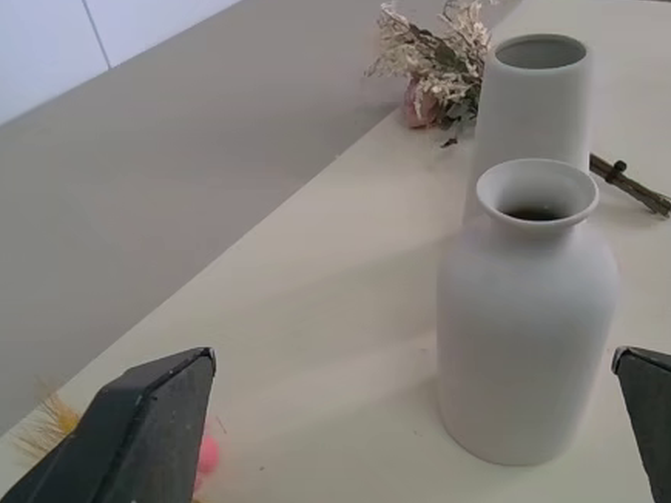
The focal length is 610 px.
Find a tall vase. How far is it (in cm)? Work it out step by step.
Position in the image: (537, 101)
Edge pixels: (477, 119), (588, 129)
Apparent span = √((588 − 477)² + (129 − 119)²) = 111 px
True span ≈ 6.1 cm
Depth = focal length × true span ÷ apparent span = 610 × 6.1 ÷ 111 = 33.5 cm
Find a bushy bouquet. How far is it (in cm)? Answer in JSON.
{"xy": [435, 56], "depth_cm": 52.2}
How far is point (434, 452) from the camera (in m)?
0.319
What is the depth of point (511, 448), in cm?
29.5
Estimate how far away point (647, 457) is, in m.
0.095
